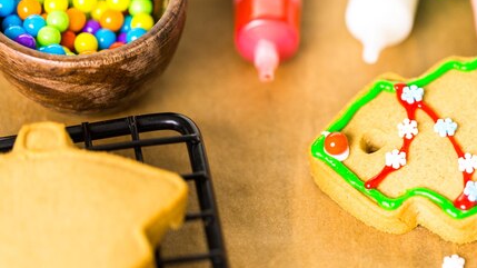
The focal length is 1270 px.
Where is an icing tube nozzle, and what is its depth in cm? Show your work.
Pixel: (266, 60)
Edges: (265, 40), (267, 81)
Size in pixels = sqrt((267 - 265)**2 + (81 - 40)**2) = 41 px
Physical size ~ 1.3 cm
Distance = focal length * physical size / size in pixels = 1270 * 1.3 / 41 = 40.3 cm
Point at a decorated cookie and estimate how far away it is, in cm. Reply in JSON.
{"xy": [475, 150], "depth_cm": 37.3}
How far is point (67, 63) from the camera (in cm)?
35.3
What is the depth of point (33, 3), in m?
0.380
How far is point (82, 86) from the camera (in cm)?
36.2
